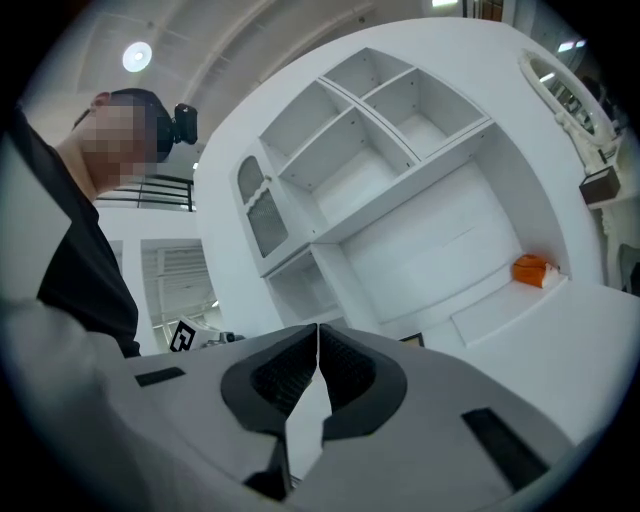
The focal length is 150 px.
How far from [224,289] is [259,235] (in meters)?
1.12

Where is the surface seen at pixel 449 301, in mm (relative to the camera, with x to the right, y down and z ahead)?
(498, 189, 468)

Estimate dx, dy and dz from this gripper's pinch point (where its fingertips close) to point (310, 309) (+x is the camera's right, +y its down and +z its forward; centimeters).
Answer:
(-4.5, 22.9, 61.9)

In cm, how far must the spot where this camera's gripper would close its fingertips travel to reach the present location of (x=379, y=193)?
38.5

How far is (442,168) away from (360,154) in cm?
37.2

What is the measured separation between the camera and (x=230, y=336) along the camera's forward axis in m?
0.22

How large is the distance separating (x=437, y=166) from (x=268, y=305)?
45.20 inches

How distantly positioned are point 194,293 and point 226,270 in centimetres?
333.5

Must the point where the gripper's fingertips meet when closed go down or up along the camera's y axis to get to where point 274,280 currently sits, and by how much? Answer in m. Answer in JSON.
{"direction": "down", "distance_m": 0.068}

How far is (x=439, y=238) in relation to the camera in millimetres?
494

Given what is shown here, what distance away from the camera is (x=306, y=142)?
762mm

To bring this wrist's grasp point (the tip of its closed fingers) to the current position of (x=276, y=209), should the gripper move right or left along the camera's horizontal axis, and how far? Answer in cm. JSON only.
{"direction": "left", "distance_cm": 16.4}

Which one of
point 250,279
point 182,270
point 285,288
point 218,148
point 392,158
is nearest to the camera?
point 392,158

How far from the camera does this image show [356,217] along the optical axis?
1.537 feet

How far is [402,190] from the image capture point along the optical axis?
423 mm

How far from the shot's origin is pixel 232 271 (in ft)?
4.05

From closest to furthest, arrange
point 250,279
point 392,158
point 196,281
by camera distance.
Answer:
point 392,158 < point 250,279 < point 196,281

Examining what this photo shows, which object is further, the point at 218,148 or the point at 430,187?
the point at 218,148

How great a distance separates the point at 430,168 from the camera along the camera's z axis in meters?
0.35

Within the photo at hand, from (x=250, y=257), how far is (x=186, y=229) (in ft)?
4.50

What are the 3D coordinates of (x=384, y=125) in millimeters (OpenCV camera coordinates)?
(189, -379, 351)

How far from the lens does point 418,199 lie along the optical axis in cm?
52.6

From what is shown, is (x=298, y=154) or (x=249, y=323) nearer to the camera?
(x=298, y=154)

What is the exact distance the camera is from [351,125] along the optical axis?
1.522 feet

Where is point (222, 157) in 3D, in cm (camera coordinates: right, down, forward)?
(-108.9, -105.8, 133.9)

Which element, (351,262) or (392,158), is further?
(351,262)

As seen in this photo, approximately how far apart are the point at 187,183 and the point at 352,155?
2869 mm
